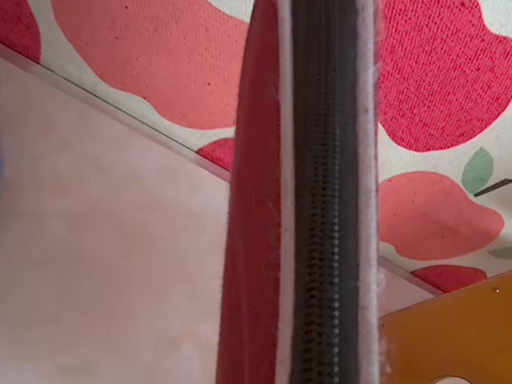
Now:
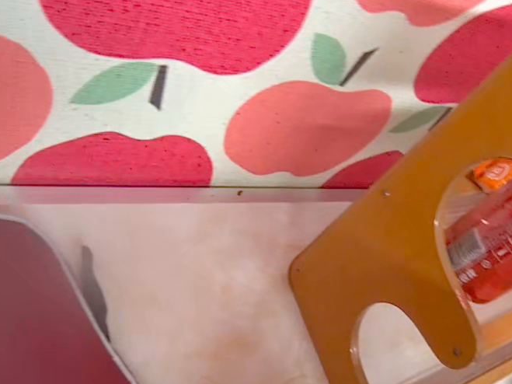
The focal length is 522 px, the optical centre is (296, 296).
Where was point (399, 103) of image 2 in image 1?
[508, 232]
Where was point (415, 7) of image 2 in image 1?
out of view
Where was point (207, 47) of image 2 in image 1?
[402, 119]
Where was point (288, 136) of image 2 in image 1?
[413, 217]
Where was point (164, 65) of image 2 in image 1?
hidden
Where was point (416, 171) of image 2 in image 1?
out of view
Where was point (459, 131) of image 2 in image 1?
out of view
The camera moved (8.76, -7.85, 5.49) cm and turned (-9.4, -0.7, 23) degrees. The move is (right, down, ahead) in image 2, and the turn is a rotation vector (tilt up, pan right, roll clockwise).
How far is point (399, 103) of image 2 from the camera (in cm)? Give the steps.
Match in image 1: (508, 232)
Lens distortion: small, but non-square pixels can throw off triangulation
Depth by eye ≈ 54.5 cm
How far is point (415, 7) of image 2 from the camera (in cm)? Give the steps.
Match in image 1: out of view, so can't triangulate
Depth by eye ≈ 43.0 cm
